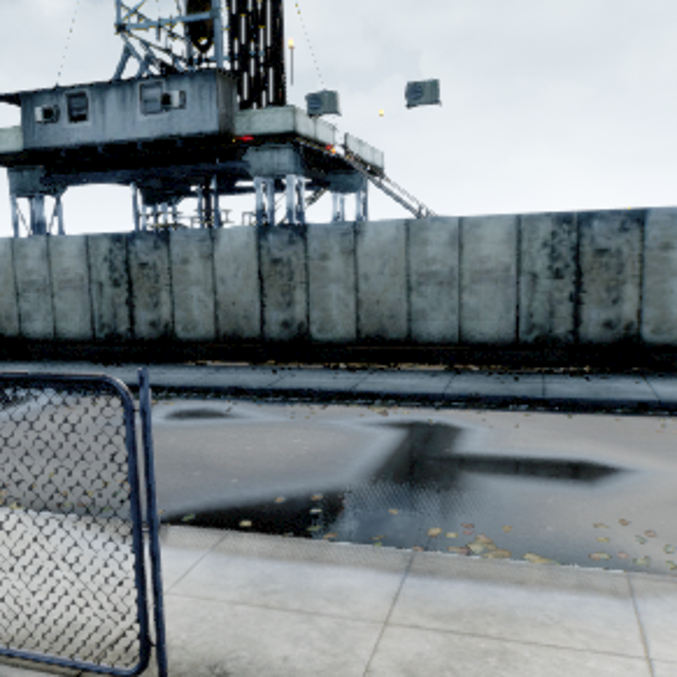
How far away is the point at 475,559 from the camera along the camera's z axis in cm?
695

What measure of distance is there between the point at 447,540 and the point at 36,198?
73.0 ft

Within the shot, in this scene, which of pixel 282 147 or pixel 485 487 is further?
pixel 282 147

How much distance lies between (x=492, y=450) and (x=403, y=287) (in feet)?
22.7

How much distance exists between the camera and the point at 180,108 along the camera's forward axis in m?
21.9

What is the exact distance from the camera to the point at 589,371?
16521 mm

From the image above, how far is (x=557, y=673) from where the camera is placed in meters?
5.11

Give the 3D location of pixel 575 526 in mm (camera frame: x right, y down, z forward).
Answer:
(2547, 2063, 8272)

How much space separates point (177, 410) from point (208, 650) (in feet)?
30.7

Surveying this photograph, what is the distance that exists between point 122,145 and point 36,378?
20.2m

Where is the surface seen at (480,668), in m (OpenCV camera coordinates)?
(0.96, 2.29, 5.16)

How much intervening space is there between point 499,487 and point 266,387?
276 inches

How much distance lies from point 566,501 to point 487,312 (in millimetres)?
8475

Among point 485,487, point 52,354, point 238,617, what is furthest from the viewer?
point 52,354

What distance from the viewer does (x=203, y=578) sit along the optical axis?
21.5 feet

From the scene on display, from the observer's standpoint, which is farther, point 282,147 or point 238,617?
point 282,147

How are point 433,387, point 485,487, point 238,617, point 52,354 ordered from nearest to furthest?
point 238,617
point 485,487
point 433,387
point 52,354

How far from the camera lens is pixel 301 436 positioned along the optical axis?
12.3 meters

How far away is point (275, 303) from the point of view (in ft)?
60.4

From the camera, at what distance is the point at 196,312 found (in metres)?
19.0

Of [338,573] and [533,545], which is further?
[533,545]

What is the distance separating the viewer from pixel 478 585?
6.43m

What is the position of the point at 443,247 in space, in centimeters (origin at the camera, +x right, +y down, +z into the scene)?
(231, -202, 1722)
